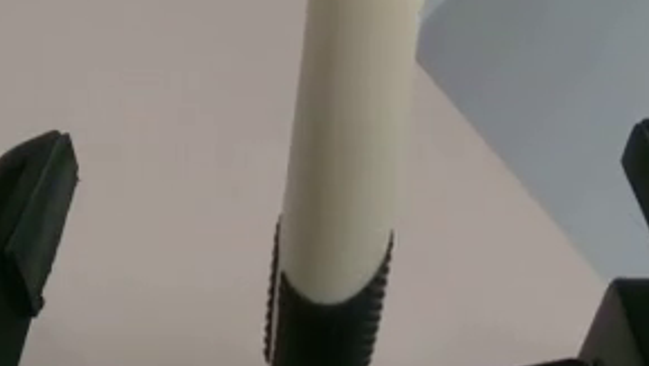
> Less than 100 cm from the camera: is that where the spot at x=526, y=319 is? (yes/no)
yes
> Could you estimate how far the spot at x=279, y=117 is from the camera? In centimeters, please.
around 60.1 cm
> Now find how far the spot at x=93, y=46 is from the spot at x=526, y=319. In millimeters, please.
around 436 mm
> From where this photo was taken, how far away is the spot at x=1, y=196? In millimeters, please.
around 106 mm
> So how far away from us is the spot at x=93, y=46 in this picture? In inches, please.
around 19.3 in
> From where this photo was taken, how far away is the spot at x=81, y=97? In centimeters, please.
around 44.9 cm
